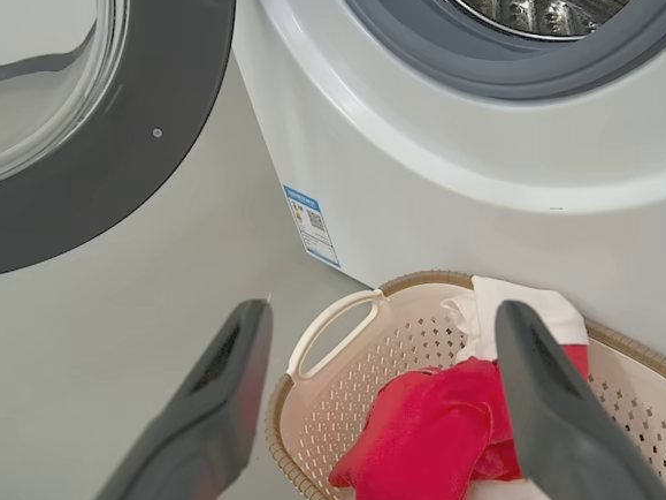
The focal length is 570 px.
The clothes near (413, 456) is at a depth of 15.6 inches.
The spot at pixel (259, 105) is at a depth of 24.5 inches.
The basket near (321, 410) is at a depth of 19.2 inches.
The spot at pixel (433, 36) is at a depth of 16.7 inches.
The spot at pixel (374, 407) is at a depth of 19.3 inches.
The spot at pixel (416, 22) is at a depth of 17.1 inches.
